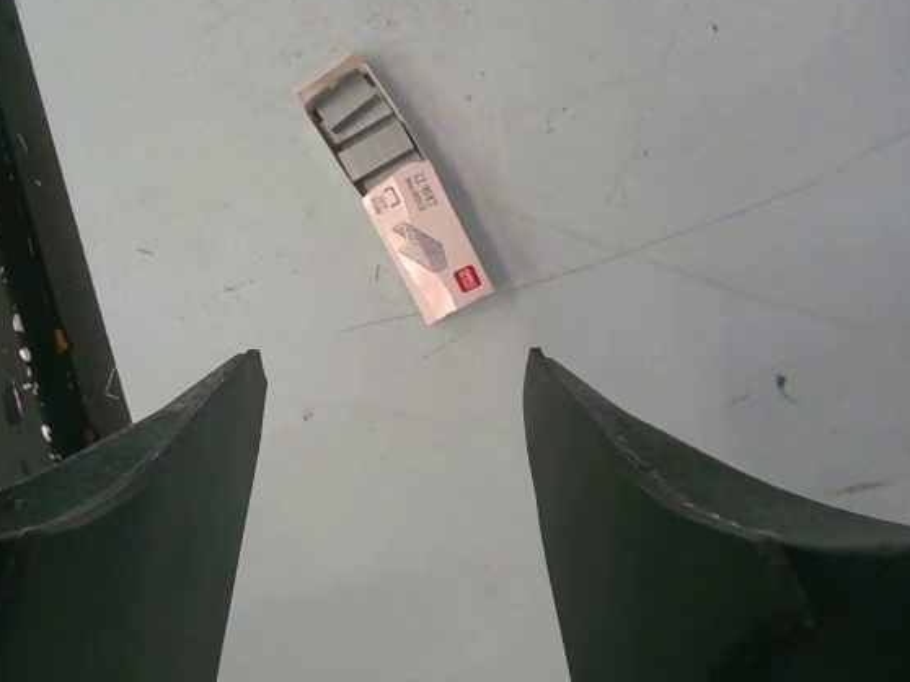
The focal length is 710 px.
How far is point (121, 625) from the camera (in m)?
0.072
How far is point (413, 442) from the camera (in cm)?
27.7
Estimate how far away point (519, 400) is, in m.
0.273
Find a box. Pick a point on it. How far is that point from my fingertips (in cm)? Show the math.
Where the fingertips would meet: pixel (391, 370), depth: about 14.9 cm
Box: pixel (348, 103), depth: about 26.9 cm
Ahead = object depth - fingertip depth = 26.9 - 14.9 = 12.0 cm
Right of the fingertips: about -1.8 cm
Down from the fingertips: about -8.8 cm
Distance = sqrt(ahead^2 + right^2 + down^2) = sqrt(12.0^2 + (-1.8)^2 + (-8.8)^2) = 15.0 cm
